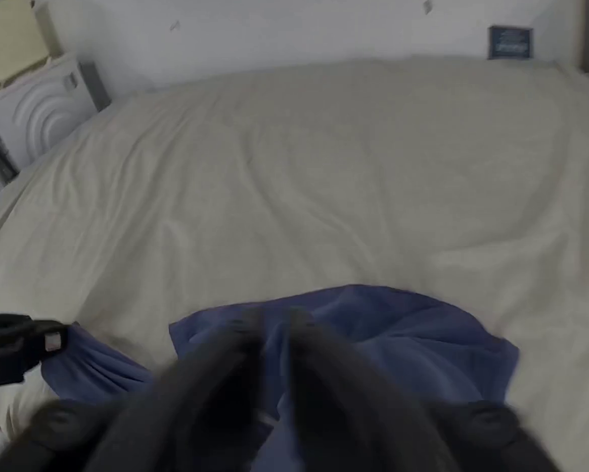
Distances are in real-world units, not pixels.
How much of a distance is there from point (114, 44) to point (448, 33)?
147.0cm

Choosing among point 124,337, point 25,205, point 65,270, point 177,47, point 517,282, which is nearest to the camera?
point 517,282

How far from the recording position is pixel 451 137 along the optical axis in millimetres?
411

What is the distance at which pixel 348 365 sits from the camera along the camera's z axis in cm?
7.5

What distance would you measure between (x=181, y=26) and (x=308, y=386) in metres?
1.28

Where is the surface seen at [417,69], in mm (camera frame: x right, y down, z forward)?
(357, -446, 663)

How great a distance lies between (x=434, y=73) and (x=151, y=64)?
117.8 centimetres

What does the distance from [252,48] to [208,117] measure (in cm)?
48.5

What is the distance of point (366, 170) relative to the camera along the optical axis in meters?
0.40

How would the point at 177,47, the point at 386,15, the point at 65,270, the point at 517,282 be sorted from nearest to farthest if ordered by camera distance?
the point at 517,282
the point at 65,270
the point at 386,15
the point at 177,47

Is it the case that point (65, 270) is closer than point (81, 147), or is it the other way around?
point (65, 270)

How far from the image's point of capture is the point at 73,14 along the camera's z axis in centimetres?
87.1

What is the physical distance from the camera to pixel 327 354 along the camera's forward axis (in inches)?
3.16

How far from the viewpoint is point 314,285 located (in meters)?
0.29

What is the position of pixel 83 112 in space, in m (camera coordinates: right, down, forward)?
(-1.060, -0.574, 1.078)

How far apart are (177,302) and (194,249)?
0.247ft

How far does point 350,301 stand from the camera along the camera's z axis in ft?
0.84

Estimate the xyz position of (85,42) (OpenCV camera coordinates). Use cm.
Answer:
(-111.2, -97.4, 99.6)

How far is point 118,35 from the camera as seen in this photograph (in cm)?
95.1

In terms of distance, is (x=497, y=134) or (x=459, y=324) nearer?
(x=459, y=324)

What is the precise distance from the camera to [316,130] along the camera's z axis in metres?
0.50

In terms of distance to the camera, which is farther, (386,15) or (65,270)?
(386,15)

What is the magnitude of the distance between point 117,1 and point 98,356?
4.658 feet
